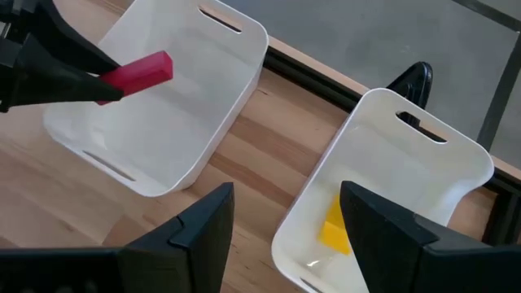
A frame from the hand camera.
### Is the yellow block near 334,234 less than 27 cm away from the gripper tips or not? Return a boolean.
true

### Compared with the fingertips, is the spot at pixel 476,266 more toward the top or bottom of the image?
bottom

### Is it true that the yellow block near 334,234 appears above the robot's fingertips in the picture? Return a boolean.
false

